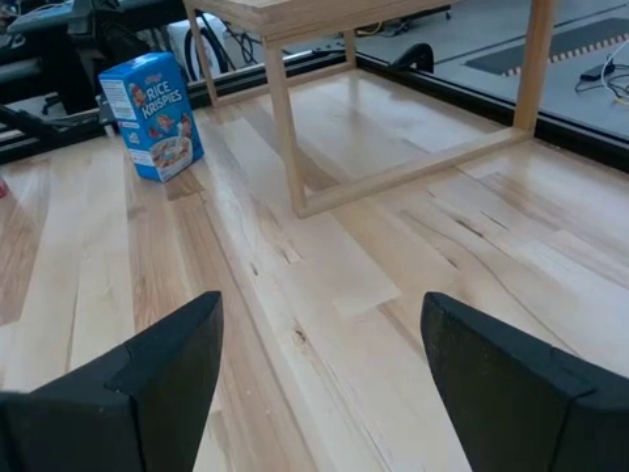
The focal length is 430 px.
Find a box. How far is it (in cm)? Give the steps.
Position in the image: (144, 91)
Opposite edges: (133, 60), (178, 170)
Span in the image = √((178 - 133)² + (170 - 60)²) = 119 px
True span ≈ 12.7 cm
Distance from the camera = focal length · true span / span in the image = 430 · 12.7 / 119 = 45.9 cm
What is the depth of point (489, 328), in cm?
8.2
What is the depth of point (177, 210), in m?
0.43
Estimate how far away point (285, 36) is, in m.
0.29
